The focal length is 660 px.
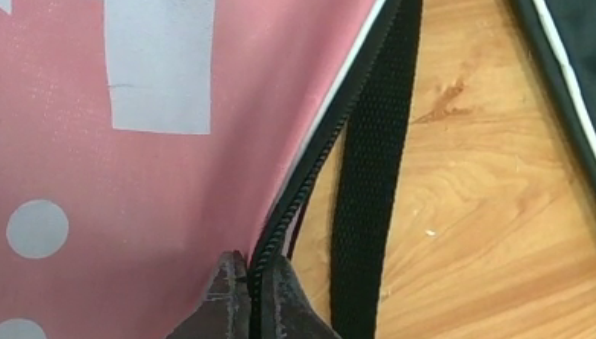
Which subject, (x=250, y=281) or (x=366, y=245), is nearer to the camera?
(x=250, y=281)

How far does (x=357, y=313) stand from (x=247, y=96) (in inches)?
3.46

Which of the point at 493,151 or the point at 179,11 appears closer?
the point at 179,11

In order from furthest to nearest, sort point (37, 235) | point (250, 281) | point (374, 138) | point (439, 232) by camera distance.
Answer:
point (439, 232) → point (374, 138) → point (37, 235) → point (250, 281)

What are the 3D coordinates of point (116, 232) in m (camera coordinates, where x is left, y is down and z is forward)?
(0.045, 0.016, 0.161)

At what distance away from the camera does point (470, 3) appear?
9.14 inches

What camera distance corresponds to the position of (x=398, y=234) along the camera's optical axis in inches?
8.83

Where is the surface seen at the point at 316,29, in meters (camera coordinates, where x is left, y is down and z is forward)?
(-0.004, -0.034, 0.162)

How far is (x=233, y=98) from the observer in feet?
0.550

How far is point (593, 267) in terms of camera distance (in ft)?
0.897

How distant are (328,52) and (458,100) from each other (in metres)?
0.091

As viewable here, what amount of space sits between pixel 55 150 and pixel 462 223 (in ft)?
0.475

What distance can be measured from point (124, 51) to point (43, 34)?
1.9 cm

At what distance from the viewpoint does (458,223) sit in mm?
237

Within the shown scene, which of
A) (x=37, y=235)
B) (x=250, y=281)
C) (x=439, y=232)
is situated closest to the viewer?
(x=250, y=281)

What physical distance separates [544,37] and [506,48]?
0.51 inches

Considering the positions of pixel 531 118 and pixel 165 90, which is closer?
pixel 165 90

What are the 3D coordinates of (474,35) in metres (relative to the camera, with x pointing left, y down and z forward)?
(-0.061, -0.046, 0.234)

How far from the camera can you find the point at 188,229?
0.167 metres

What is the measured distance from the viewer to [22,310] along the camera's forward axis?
0.501 ft

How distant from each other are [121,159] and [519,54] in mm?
154

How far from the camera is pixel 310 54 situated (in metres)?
0.159

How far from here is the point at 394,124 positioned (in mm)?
214
